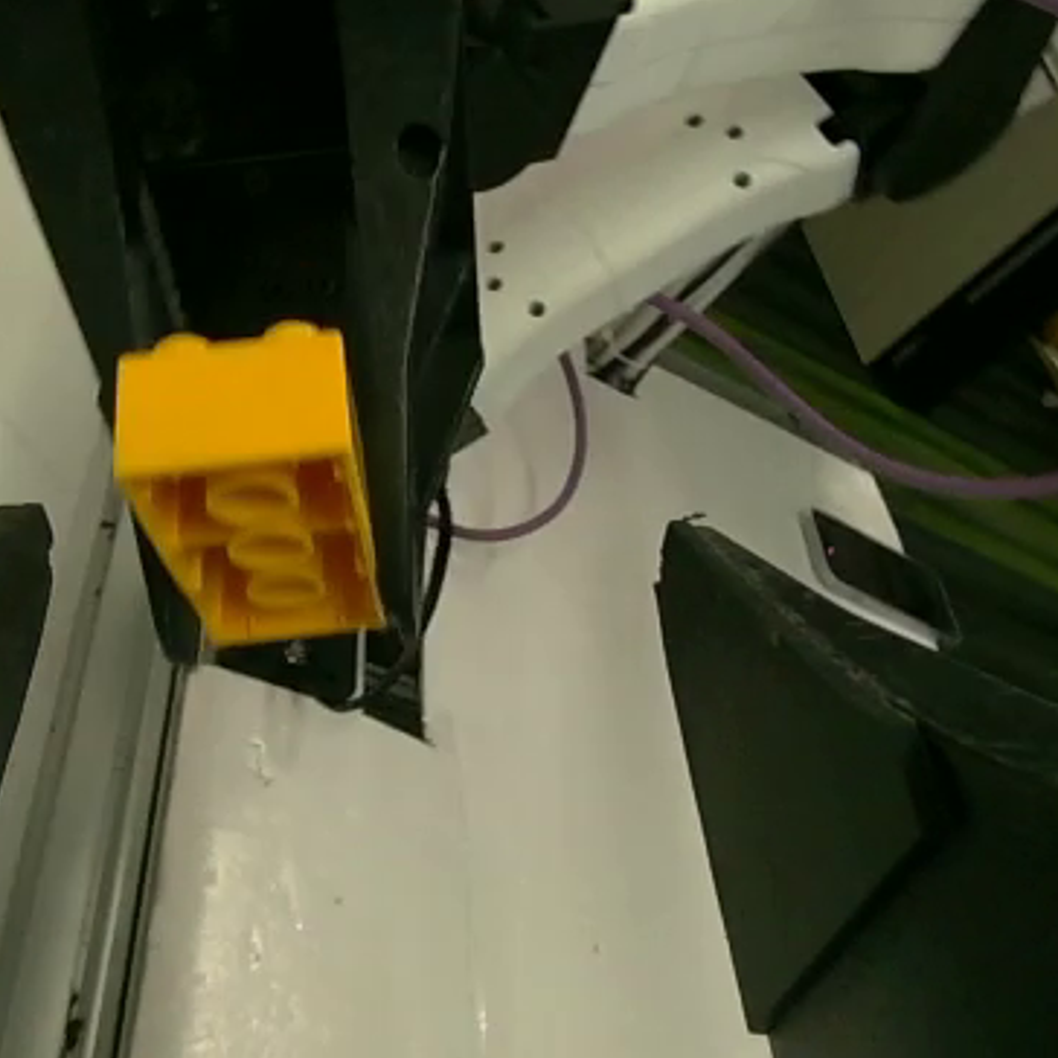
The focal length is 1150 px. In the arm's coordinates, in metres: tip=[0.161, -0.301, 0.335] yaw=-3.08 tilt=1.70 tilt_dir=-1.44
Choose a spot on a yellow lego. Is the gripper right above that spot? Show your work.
Yellow lego: pixel (233, 434)
Going straight down, the gripper lands: left of the picture
Error right in the picture ≈ -0.017 m (measured parallel to the ground, though from here the point appears right of the landing spot)
Error up in the picture ≈ 0.011 m
Picture right, in the arm's axes = (cos(yaw), sin(yaw)) = (cos(-3.08), sin(-3.08)) = (-0.998, -0.062)
Picture up, in the arm's axes = (-sin(yaw), cos(yaw)) = (0.062, -0.998)
Move = error right × picture right + error up × picture up = -0.017 × (-0.998, -0.062) + 0.011 × (0.062, -0.998) = (0.018, -0.010) m
Target = tip + move = (0.161, -0.301) + (0.018, -0.010) = (0.179, -0.311) m
Distance to move = √(0.018² + (-0.010)²) = 0.021 m
Lined up (within 0.02 m)? 0.021 ≥ 0.02, so no
